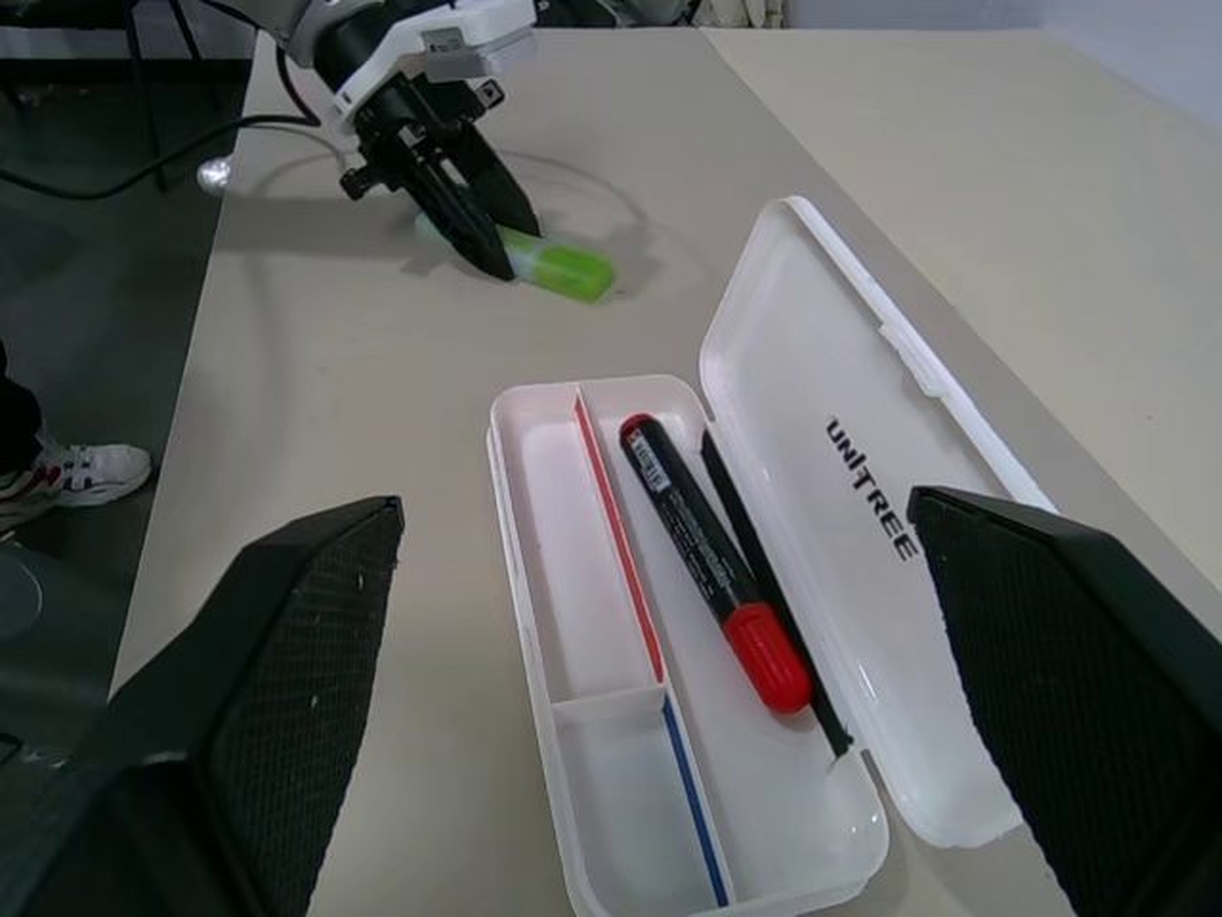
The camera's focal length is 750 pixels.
The red marker: how long?
1: 2.6 inches 2: 1.4 inches 3: 4.9 inches

3

For a two-finger grasp, how wide is the red marker? Give it in inches.

0.6 inches

Ranking the red marker and the green highlighter by distance from the camera, which comes out farther?
1: the green highlighter 2: the red marker

1

